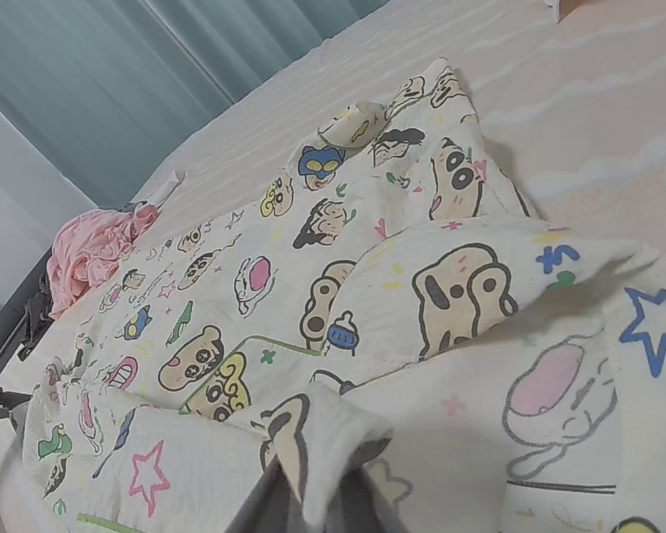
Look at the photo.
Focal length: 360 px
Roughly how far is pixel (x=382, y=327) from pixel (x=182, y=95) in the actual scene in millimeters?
1919 millimeters.
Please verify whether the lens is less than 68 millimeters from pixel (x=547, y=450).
No.
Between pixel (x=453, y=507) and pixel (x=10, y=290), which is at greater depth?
Pixel (x=10, y=290).
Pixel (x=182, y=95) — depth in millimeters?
1636 millimeters.
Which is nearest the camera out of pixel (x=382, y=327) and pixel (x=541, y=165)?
Pixel (x=382, y=327).
